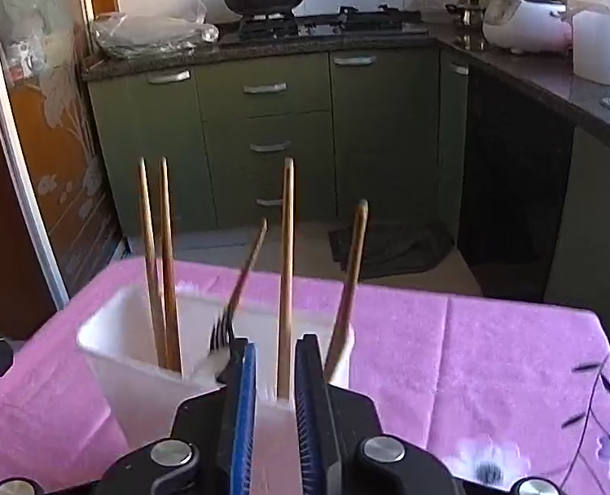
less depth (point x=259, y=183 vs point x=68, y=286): Point x=68, y=286
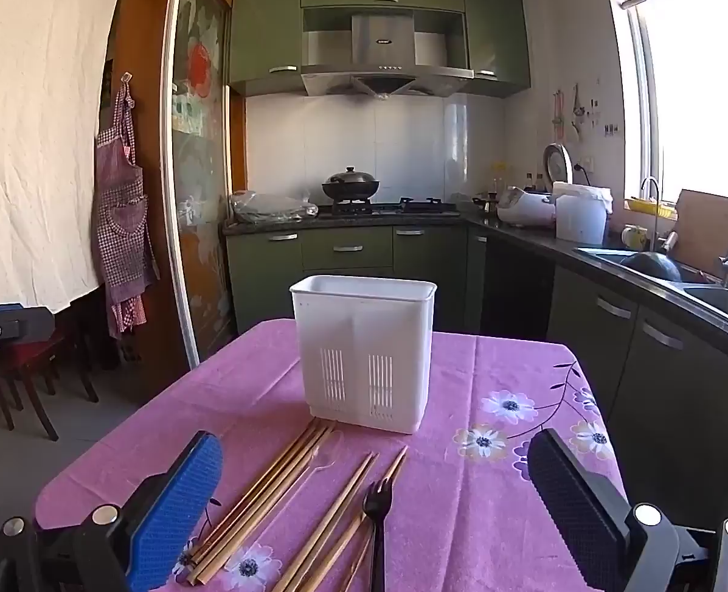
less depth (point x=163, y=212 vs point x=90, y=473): Point x=90, y=473
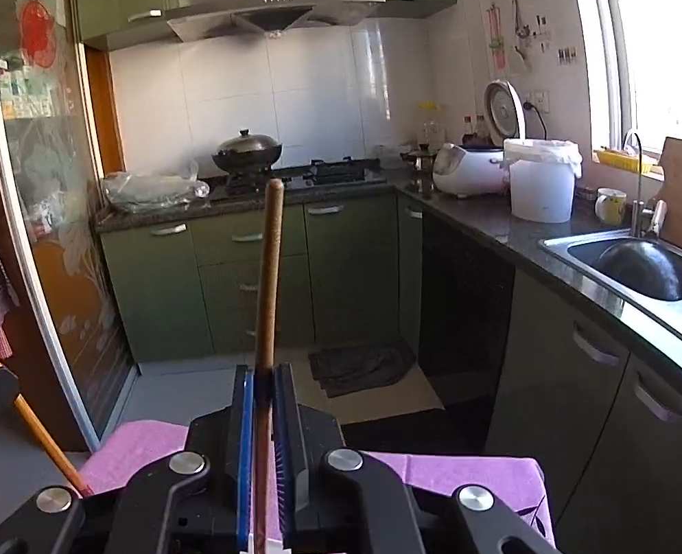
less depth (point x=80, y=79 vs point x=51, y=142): Point x=51, y=142
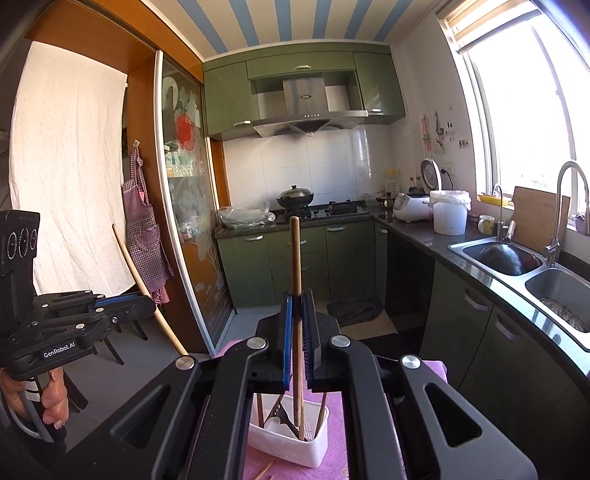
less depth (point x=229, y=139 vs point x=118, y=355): Point x=118, y=355
